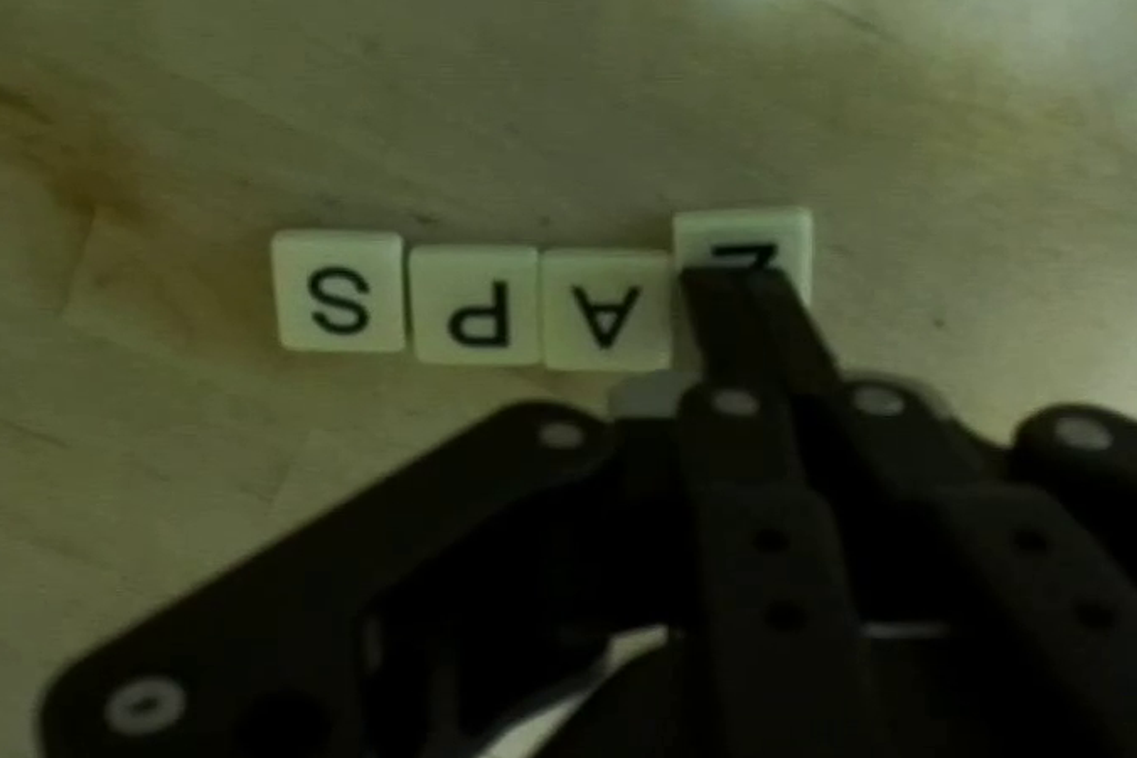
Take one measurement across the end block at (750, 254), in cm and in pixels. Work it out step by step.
Real size ≈ 1.9 cm
Edges: (674, 254), (812, 254)
Size in the image = 812 - 674 = 138 px
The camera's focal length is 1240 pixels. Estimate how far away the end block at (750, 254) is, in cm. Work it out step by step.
Distance = focal length * real size / size in the image = 1240 * 1.9 / 138 = 17.1 cm
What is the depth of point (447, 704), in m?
0.109
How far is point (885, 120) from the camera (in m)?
0.164
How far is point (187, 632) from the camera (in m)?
0.092
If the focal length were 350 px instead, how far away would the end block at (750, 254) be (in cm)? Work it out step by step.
Distance = focal length * real size / size in the image = 350 * 1.9 / 138 = 4.8 cm
